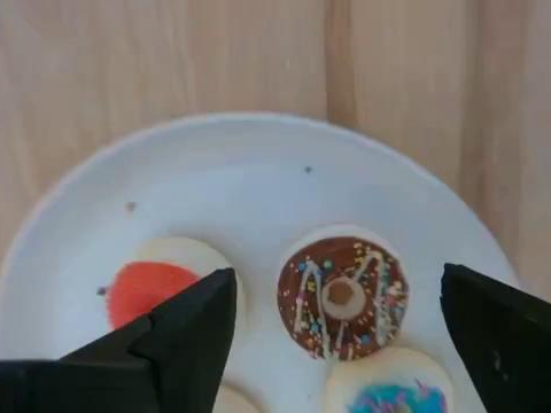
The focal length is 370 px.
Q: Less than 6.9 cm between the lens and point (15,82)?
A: no
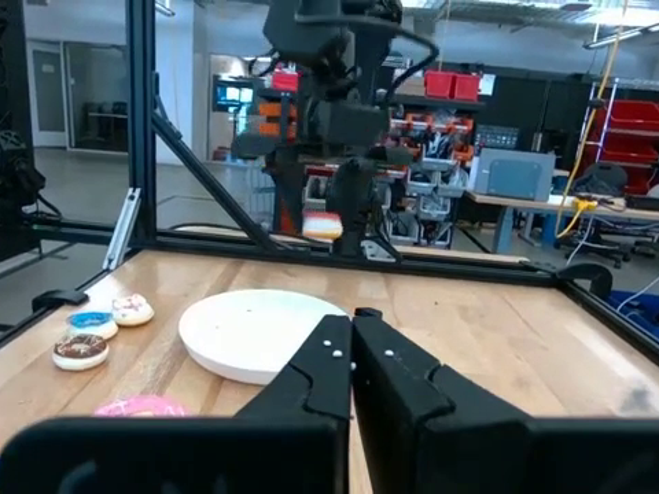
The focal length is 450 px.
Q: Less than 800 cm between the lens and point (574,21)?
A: yes
